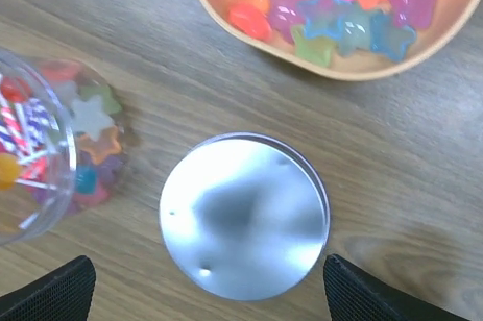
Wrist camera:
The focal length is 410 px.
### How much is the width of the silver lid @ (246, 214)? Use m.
0.081 meters

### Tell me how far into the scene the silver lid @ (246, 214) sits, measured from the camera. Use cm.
19.8 centimeters

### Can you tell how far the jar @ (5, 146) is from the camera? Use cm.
19.9 centimeters

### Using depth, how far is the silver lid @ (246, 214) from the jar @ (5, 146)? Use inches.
4.8 inches

